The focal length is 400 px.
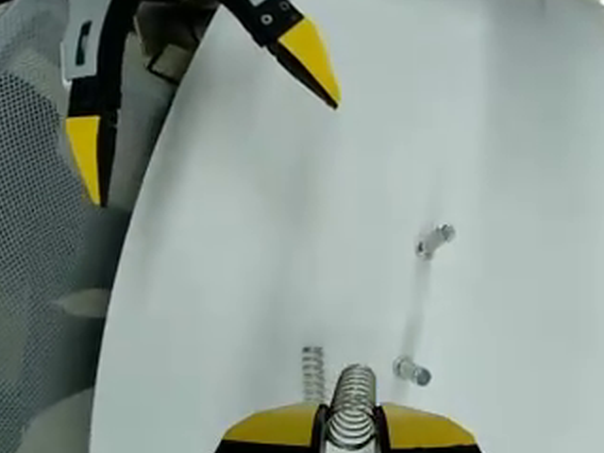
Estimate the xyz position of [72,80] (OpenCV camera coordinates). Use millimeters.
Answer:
(-126, -78, 181)

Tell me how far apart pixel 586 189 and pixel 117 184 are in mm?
420

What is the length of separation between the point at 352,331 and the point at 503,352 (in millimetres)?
119

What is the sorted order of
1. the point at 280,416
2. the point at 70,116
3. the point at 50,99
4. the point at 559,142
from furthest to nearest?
the point at 559,142, the point at 50,99, the point at 70,116, the point at 280,416

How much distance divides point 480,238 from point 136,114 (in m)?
0.31

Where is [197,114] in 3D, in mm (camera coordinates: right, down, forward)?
(-93, -98, 335)

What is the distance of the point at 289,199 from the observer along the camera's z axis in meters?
0.31

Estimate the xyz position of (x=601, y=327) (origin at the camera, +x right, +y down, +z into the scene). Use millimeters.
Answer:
(253, 87, 264)

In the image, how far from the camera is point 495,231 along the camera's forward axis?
29.2 centimetres

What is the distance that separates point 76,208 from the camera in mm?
300

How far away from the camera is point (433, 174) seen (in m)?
0.31

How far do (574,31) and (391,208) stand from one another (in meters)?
0.33

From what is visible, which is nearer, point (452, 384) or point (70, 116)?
point (70, 116)

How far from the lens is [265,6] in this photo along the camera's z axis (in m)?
0.18

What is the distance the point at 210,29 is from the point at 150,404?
13.69 inches

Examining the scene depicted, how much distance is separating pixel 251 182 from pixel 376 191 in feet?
0.32

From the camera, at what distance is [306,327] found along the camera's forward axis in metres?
0.28

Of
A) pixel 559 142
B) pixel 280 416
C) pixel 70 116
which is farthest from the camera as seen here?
pixel 559 142

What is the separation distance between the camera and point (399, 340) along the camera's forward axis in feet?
0.91

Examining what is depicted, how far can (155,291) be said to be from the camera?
0.979 feet

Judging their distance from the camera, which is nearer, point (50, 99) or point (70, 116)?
point (70, 116)

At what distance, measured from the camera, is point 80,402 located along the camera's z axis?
11.58 inches

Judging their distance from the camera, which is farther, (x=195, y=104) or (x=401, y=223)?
(x=195, y=104)
